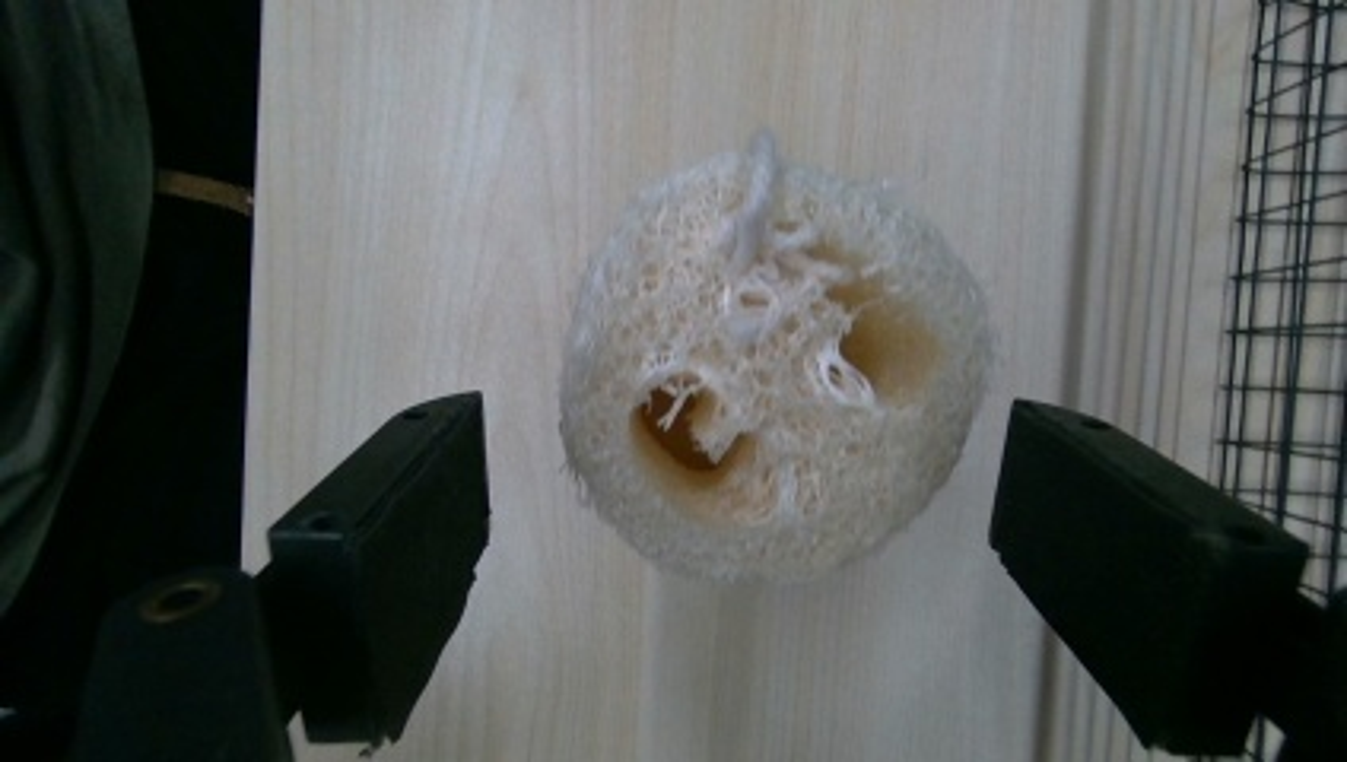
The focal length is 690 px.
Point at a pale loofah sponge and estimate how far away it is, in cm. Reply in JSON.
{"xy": [779, 341], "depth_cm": 9.3}
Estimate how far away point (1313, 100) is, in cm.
16.6
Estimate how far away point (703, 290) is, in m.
0.09
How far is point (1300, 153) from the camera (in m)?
0.17
